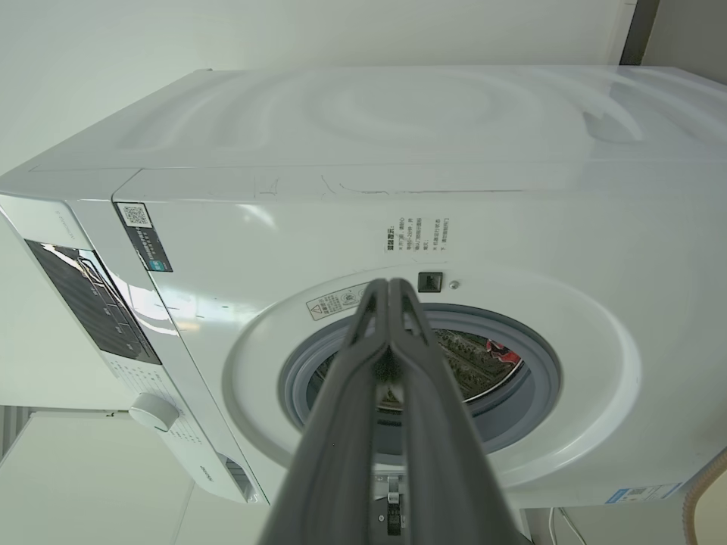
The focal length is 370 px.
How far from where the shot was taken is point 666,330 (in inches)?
13.30

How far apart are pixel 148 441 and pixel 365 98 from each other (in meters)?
1.295

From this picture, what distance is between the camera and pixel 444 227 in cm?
27.7

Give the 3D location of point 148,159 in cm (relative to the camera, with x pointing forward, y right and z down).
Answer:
(32.5, -18.4, -9.7)

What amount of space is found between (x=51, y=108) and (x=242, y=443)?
79.3cm

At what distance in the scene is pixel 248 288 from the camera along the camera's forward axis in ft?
1.062

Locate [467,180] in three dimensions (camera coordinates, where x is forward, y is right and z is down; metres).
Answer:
(0.273, 0.077, -0.069)

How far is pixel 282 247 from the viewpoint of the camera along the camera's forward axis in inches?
11.64

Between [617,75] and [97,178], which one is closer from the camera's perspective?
[97,178]

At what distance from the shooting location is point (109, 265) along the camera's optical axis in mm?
319

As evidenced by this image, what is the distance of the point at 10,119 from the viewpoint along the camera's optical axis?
791mm

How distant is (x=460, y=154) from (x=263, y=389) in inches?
13.41

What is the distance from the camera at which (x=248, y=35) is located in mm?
700

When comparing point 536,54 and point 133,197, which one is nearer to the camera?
point 133,197

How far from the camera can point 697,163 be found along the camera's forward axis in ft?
0.926

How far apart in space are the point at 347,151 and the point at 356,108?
0.145 meters

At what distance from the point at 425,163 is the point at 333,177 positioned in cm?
7.7

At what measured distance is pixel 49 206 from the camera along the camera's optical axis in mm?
285

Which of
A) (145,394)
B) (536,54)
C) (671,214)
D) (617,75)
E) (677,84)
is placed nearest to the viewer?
(671,214)

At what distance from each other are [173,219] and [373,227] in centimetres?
14.9

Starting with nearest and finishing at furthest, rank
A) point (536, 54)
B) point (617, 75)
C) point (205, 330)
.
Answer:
point (205, 330) → point (617, 75) → point (536, 54)

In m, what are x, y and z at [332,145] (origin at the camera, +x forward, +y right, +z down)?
(0.342, -0.028, -0.116)

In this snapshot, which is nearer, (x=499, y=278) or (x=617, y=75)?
(x=499, y=278)
